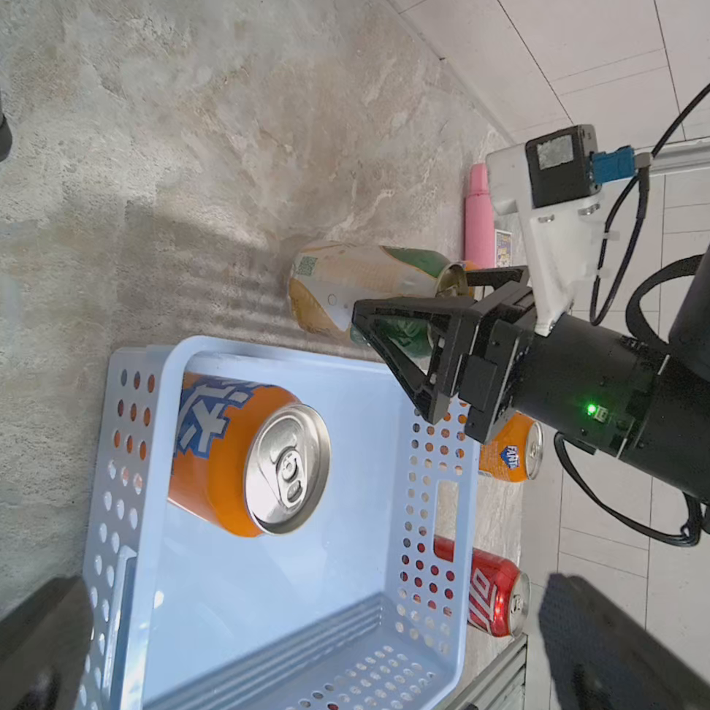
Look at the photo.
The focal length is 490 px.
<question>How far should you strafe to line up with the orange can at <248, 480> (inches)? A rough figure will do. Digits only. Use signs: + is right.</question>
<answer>-1</answer>
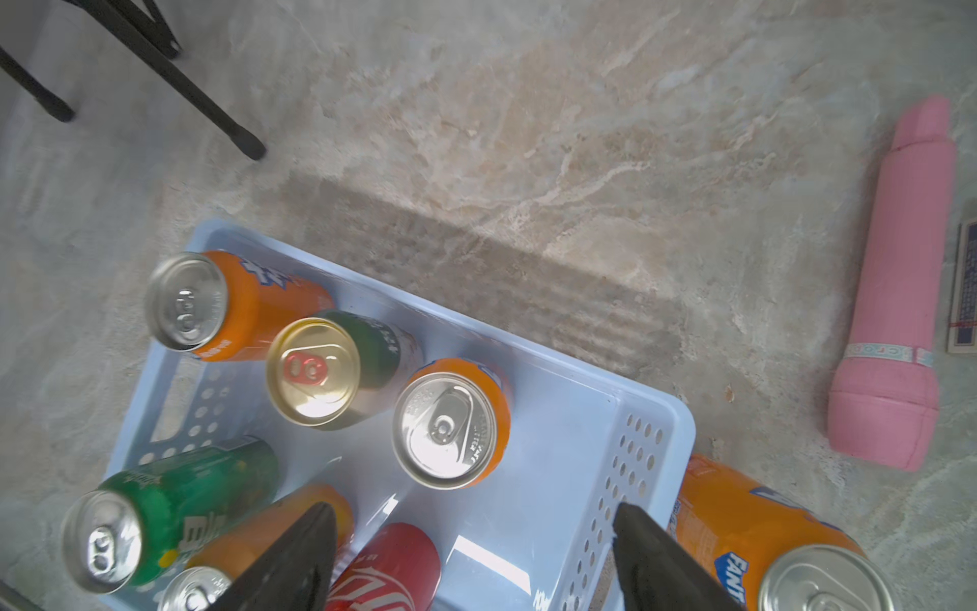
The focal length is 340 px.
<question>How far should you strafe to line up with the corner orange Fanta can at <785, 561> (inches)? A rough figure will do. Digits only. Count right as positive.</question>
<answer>5</answer>
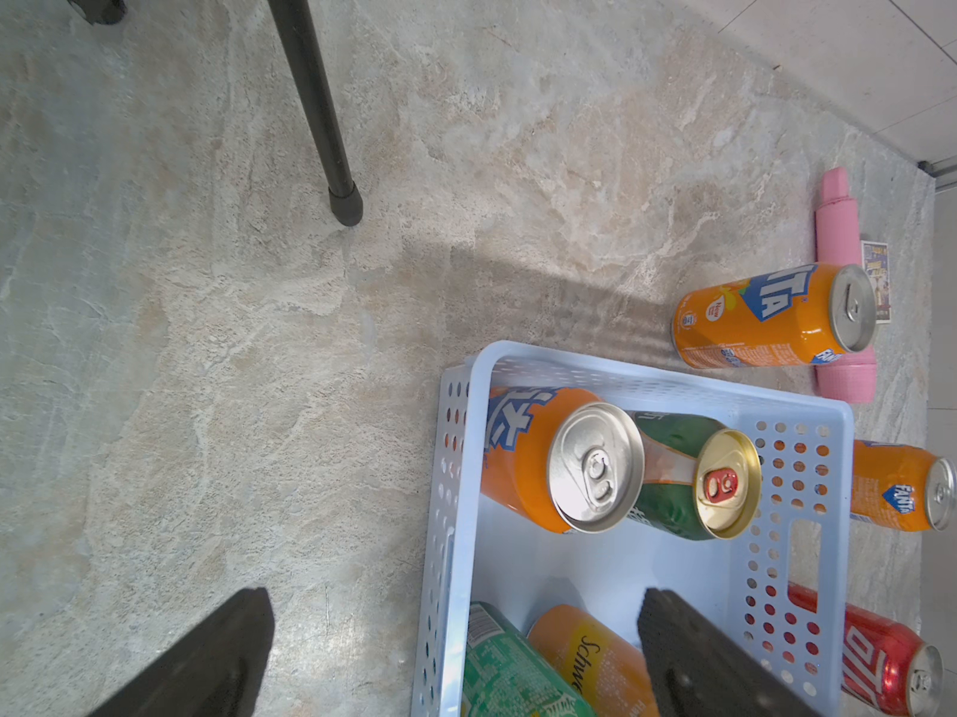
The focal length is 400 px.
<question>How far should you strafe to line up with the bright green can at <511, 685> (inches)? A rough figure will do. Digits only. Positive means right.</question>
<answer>1</answer>
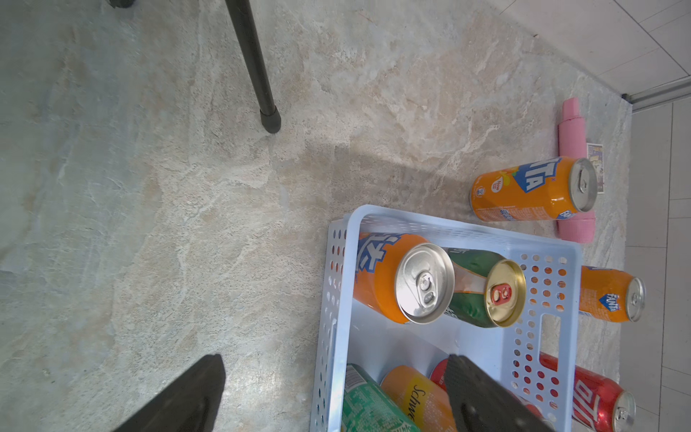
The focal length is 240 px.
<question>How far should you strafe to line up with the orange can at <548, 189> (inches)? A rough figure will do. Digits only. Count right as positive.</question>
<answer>9</answer>
